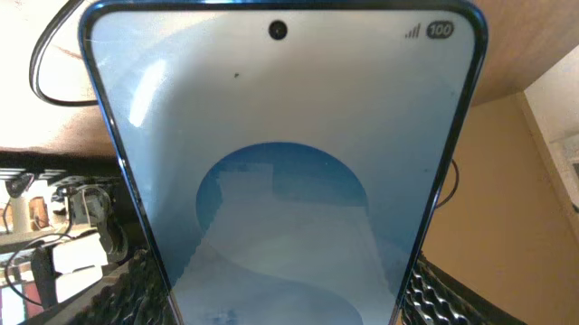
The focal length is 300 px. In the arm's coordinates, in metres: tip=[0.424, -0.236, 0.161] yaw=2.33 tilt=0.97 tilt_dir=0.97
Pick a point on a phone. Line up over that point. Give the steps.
Phone: pixel (284, 106)
Spot straight below the gripper: (287, 267)
Offset right in the image: about 0.010 m
Offset up in the image: about 0.038 m
Image right, in the arm's axes = (cos(yaw), sin(yaw)) = (cos(2.33), sin(2.33)) = (-0.688, 0.725)
Image up, in the arm's axes = (-sin(yaw), cos(yaw)) = (-0.725, -0.688)
Move = offset right * image right + offset up * image up = 0.010 * (-0.688, 0.725) + 0.038 * (-0.725, -0.688) = (-0.034, -0.019) m
Target = tip + move = (0.424, -0.236) + (-0.034, -0.019) = (0.390, -0.255) m
Distance to move = sqrt((-0.034)^2 + (-0.019)^2) = 0.039 m
Lined up before the move (within 0.02 m)? 0.039 >= 0.02, so no
